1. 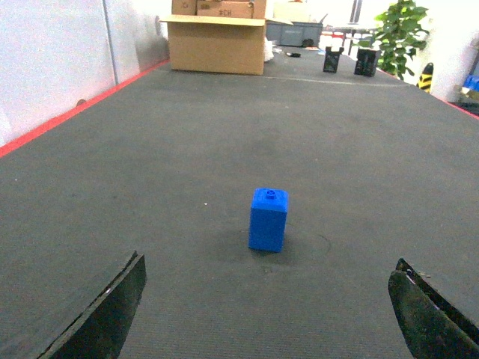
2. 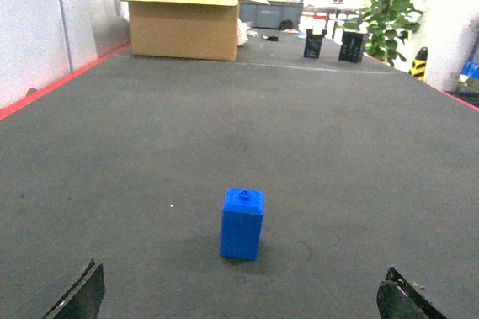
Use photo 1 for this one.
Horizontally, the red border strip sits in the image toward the left.
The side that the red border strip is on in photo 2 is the left.
